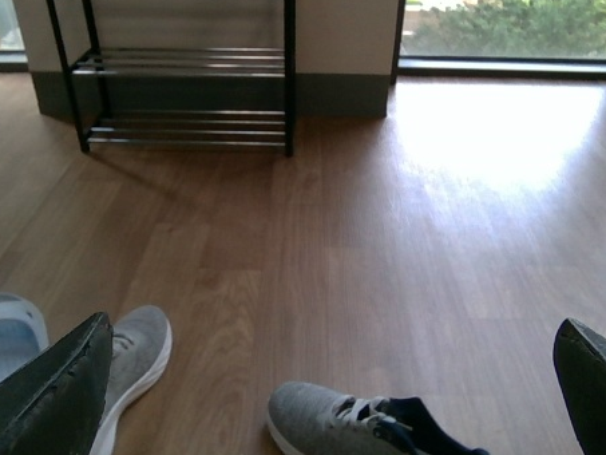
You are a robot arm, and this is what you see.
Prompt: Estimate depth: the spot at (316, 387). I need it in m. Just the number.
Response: 0.60

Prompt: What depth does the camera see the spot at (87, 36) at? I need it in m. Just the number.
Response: 1.17

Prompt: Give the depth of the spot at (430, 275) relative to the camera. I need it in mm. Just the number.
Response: 877

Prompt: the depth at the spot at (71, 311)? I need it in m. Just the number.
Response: 0.78

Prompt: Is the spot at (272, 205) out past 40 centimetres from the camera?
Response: yes

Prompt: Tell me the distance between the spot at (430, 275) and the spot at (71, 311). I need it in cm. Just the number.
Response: 56

